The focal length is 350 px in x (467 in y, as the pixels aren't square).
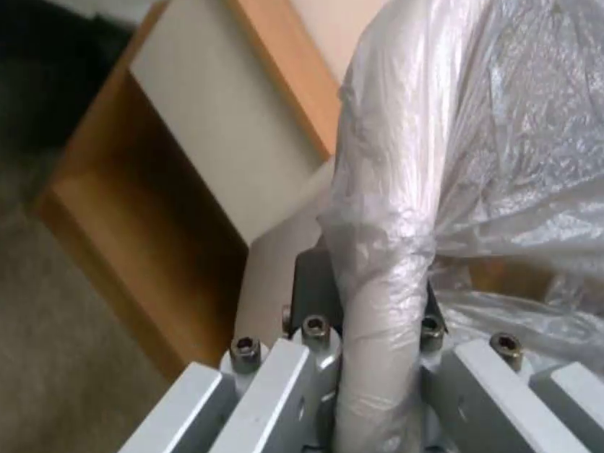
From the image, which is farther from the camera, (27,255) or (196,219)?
(196,219)

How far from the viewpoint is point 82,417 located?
20.00 inches

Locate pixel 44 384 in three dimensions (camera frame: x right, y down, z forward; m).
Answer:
(-0.353, 0.163, 0.491)

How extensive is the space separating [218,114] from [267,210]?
11.2 centimetres

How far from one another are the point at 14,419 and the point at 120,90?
0.343 metres

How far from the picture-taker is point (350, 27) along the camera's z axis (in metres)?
0.715

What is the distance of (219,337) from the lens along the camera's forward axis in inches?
27.01

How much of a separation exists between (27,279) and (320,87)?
0.498 meters

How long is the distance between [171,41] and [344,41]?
388 mm

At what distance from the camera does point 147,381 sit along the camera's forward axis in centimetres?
59.7

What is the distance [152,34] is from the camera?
0.453 m

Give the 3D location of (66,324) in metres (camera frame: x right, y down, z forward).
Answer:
(-0.358, 0.112, 0.545)

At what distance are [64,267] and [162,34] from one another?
1.096 ft

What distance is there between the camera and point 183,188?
815 mm

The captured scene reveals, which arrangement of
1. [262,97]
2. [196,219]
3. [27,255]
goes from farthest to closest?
[196,219] > [27,255] > [262,97]

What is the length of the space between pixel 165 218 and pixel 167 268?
3.70 inches

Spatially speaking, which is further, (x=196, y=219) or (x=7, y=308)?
(x=196, y=219)

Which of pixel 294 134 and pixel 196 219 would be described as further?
pixel 196 219

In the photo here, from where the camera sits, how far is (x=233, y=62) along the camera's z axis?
435 mm

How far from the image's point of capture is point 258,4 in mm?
492

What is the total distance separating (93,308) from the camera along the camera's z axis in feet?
1.918

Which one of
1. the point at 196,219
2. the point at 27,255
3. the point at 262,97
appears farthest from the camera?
the point at 196,219

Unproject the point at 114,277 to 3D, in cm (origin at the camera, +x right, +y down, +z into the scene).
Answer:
(-30.4, 6.2, 58.3)
